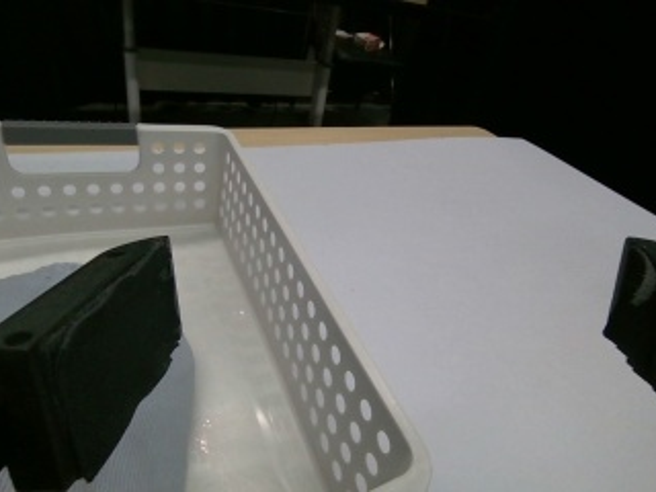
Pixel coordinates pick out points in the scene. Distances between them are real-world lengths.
Please estimate how far the point at <359, 150> lies from the point at <263, 156>. Roughly is fine. 133 mm
What distance is the point at <261, 234> from the camera at? Roughly is fine. 282 mm
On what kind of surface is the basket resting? The basket is resting on a table with a plain white top.
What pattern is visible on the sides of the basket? Rows of round holes
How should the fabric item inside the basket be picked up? It should be pinched gently by a loose fold and lifted clear of the basket sides.
